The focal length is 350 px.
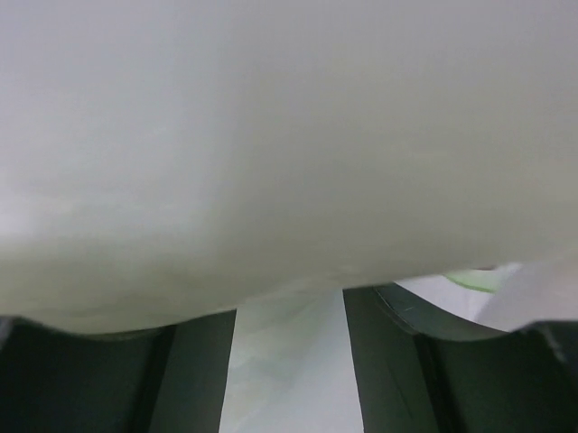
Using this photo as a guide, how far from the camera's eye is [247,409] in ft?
0.575

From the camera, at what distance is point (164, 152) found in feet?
0.496

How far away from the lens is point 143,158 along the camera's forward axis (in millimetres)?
152

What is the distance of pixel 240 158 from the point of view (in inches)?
5.93

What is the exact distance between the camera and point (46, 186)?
0.491ft

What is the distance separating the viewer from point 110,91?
0.145m

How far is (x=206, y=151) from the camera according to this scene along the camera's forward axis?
5.92 inches
